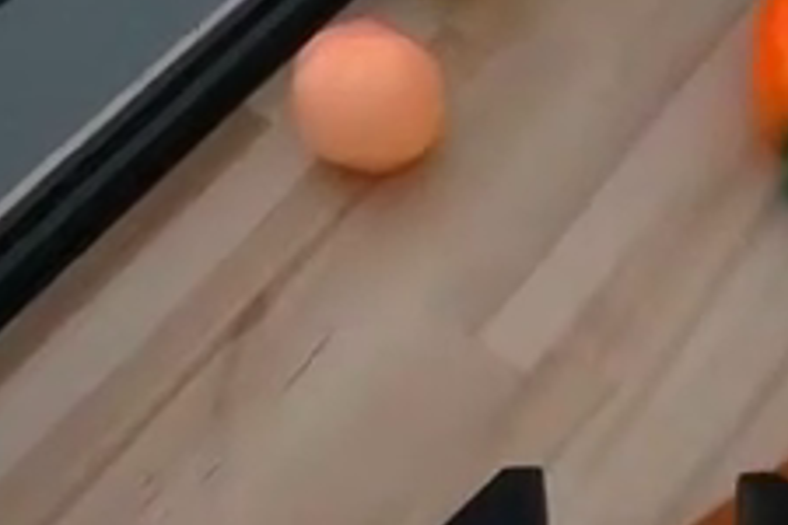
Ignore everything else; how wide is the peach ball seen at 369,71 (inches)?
roughly 2.0 in
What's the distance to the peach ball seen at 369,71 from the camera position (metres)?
roughly 0.385 m
